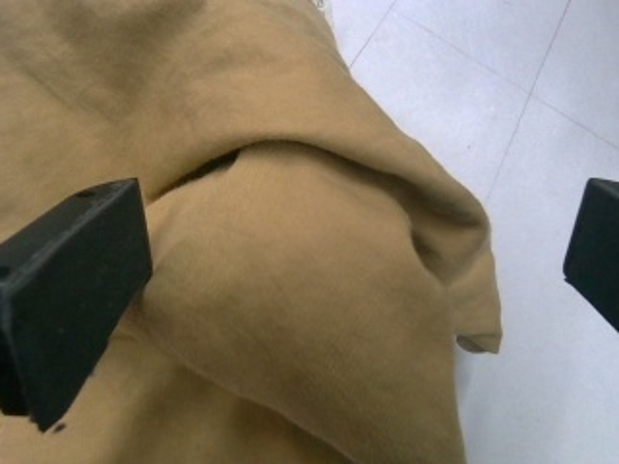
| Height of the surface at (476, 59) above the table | 0 centimetres. |
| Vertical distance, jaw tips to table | 7 centimetres. |
